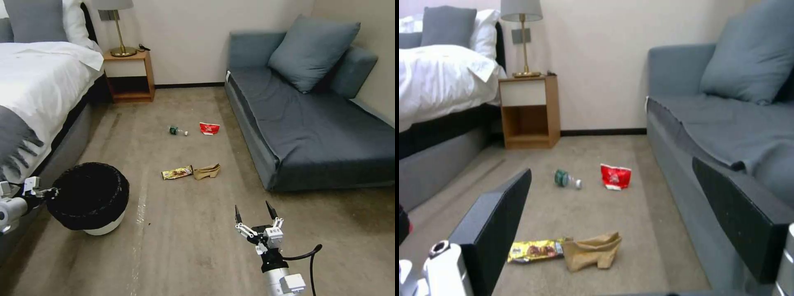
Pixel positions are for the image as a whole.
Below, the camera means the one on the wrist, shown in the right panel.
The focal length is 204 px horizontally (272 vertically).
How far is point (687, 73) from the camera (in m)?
1.583
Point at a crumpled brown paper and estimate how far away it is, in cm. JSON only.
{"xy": [592, 252], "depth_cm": 63.2}
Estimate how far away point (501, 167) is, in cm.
136.7
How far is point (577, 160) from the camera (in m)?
1.426
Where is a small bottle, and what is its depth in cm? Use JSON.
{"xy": [567, 180], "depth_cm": 108.3}
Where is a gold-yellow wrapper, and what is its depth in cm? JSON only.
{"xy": [534, 250], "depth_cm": 67.6}
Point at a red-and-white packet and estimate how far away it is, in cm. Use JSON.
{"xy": [616, 176], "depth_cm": 105.2}
